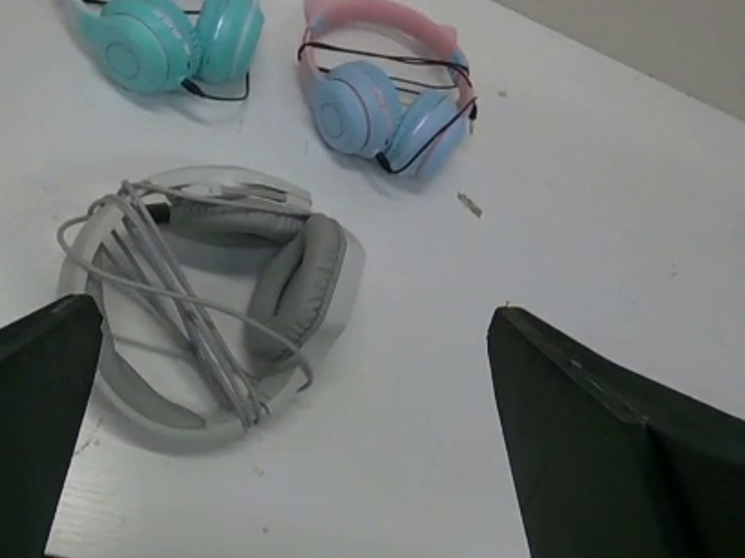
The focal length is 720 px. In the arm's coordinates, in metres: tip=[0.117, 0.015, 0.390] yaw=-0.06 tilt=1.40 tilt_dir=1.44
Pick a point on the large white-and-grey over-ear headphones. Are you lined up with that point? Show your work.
Large white-and-grey over-ear headphones: at (296, 314)
Going straight down, the gripper lands at: (90, 523)
Offset right in the picture ~ 0.107 m
Offset up in the picture ~ 0.132 m
Picture right, in the arm's axes = (cos(yaw), sin(yaw)) = (cos(-0.06), sin(-0.06)) = (0.998, -0.060)
Picture up, in the arm's axes = (-sin(yaw), cos(yaw)) = (0.060, 0.998)
Move = offset right * picture right + offset up * picture up = 0.107 * (0.998, -0.060) + 0.132 * (0.060, 0.998) = (0.115, 0.125) m
New position = tip + move = (0.117, 0.015) + (0.115, 0.125) = (0.232, 0.140) m
Distance to move = sqrt(0.115**2 + 0.125**2) = 0.170 m
Lined up (within 0.02 m)? 0.170 >= 0.02, so no
